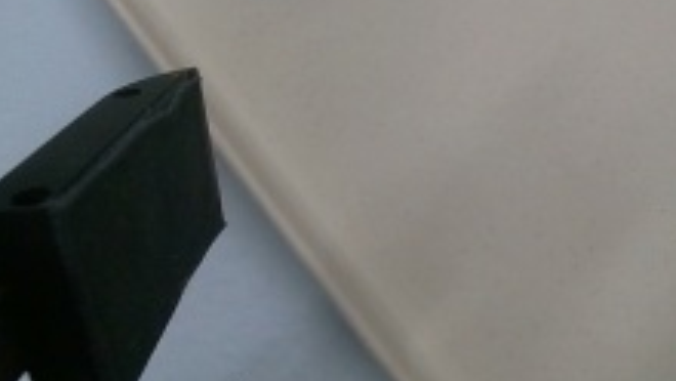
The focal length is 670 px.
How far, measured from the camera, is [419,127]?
0.166m

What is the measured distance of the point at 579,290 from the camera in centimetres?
14.9

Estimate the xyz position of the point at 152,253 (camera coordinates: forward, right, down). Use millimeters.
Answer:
(88, -23, 8)

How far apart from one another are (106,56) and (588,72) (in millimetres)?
126

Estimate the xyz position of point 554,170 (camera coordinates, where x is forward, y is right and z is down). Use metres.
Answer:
(0.159, 0.053, -0.005)

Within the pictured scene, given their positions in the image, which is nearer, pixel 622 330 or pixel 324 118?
pixel 622 330

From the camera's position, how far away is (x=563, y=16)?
0.560 feet

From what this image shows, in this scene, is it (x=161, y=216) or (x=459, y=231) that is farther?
(x=459, y=231)

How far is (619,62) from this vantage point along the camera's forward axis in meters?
0.165

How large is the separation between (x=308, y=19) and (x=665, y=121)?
96 mm

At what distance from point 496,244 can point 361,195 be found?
34 millimetres

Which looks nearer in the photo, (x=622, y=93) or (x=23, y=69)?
(x=622, y=93)

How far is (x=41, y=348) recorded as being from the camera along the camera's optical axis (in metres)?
0.078

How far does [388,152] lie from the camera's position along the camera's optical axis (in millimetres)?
165

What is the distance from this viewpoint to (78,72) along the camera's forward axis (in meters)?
0.183

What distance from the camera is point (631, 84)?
0.163 meters

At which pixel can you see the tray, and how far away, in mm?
(646, 35), 167 mm
